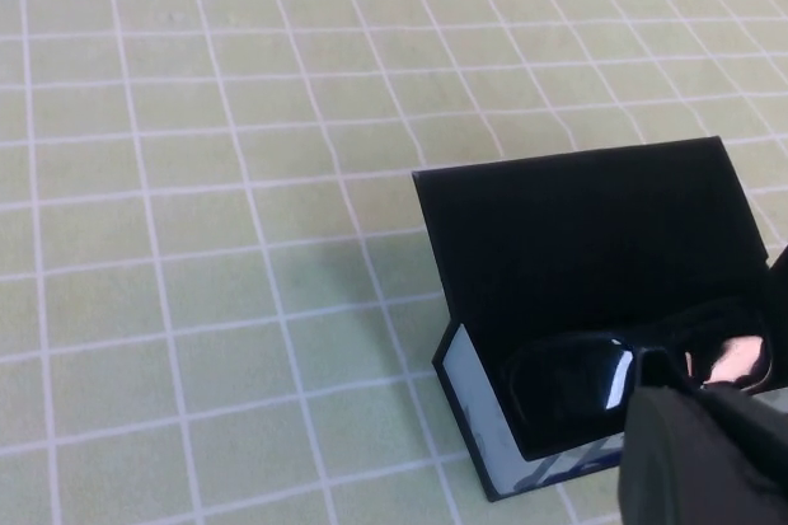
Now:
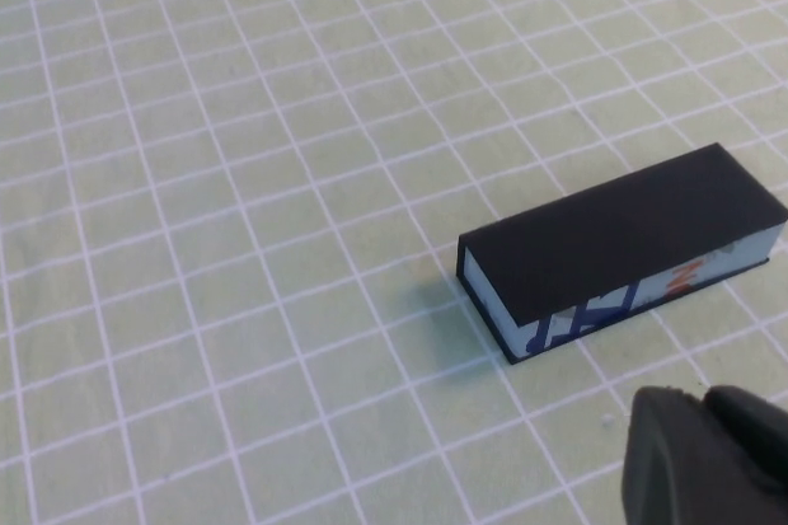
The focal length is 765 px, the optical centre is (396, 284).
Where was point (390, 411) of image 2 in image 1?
[294, 518]
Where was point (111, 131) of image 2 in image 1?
out of view
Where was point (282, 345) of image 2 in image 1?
[163, 396]
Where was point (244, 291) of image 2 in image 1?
[126, 310]
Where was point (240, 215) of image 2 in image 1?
[143, 205]
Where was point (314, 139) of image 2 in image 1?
[259, 127]
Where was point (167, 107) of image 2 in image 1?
[76, 44]
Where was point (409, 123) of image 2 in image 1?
[381, 135]
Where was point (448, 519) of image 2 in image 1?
out of view
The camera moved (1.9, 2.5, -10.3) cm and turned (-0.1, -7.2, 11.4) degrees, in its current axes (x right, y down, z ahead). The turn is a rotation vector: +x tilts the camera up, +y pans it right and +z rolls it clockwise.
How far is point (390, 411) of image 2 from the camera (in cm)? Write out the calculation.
Same point in image 1: (294, 518)
Lens distortion: small
Corrected for the turn = (294, 518) rotated by (0.1, 7.2, -11.4) degrees = (438, 521)
Parallax in y = 521 - 411 = 110 px
Pixels from centre = 521 - 284 = 237 px
Depth = (focal length × move down - pixels from centre × move ahead) / parallax = (765 × 2.5 - 237 × (-10.3)) / 110 = (1912.5 - (-2441.1)) / 110 = 4353.6 / 110 = 39.6 cm
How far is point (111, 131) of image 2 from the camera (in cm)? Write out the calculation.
Same point in image 1: out of view, so can't triangulate
Depth ≈ 53.0 cm
